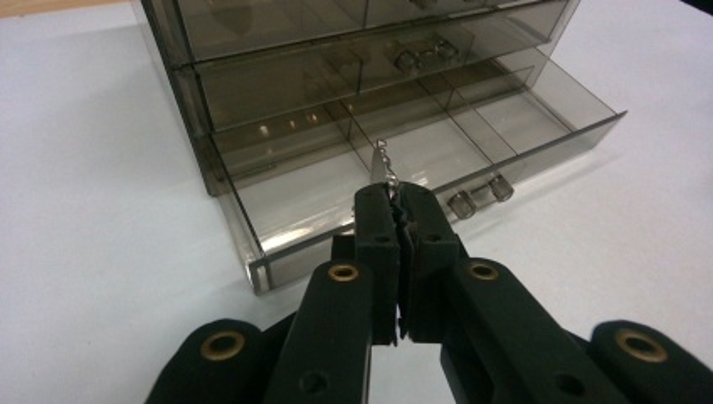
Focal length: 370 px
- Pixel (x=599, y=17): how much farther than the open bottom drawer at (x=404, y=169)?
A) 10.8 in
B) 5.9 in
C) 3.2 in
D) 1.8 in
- B
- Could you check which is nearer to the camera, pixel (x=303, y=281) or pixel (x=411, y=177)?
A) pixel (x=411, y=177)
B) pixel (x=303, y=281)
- B
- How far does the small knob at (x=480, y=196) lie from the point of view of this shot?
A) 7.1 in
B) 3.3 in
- A
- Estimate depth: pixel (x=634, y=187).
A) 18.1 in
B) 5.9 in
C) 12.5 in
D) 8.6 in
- D
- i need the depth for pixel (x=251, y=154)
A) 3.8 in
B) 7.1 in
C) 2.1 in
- B
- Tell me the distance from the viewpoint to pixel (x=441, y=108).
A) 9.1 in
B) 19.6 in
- A
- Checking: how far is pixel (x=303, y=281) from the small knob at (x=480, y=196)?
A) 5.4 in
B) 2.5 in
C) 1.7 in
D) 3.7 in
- D
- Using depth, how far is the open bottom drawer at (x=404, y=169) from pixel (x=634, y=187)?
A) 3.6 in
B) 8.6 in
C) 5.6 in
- C
